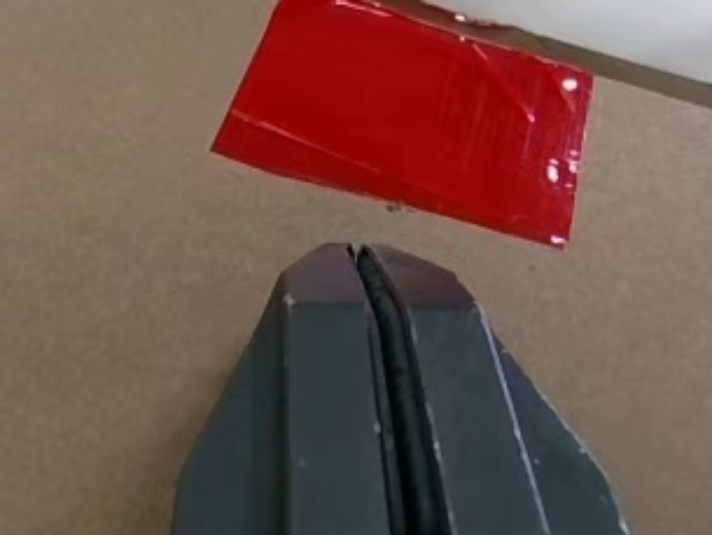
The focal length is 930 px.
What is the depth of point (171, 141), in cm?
11.4
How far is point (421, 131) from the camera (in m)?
0.119
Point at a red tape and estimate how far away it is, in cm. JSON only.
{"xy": [407, 110], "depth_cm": 12.0}
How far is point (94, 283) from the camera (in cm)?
10.1
